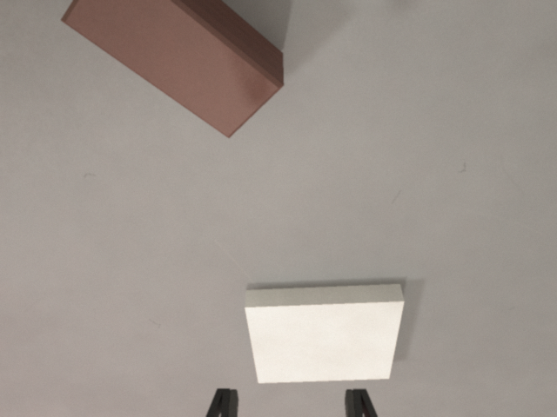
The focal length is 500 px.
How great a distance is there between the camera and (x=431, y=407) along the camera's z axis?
12.44 inches

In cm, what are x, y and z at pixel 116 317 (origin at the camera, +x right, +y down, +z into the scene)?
(-7.9, 5.3, 24.5)

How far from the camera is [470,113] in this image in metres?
0.17

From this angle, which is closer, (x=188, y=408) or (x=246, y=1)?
(x=246, y=1)

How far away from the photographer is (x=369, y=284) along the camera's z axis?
228mm

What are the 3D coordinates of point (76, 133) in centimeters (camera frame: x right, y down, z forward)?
(-6.8, -2.5, 16.9)

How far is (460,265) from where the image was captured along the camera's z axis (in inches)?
8.63

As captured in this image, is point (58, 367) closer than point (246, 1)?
No

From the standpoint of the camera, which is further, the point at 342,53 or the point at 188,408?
the point at 188,408

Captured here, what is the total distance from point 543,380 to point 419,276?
0.440ft

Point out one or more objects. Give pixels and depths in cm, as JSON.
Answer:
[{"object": "tile", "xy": [324, 332], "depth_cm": 23.8}, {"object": "block", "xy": [187, 53], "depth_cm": 12.7}]

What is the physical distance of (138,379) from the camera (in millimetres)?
288

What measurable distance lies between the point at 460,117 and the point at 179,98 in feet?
0.30

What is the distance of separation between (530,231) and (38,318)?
0.748 feet

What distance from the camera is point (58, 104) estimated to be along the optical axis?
0.16m

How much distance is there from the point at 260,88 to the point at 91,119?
65 millimetres

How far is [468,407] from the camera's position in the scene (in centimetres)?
31.6

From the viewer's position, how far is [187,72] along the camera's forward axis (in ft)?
0.43
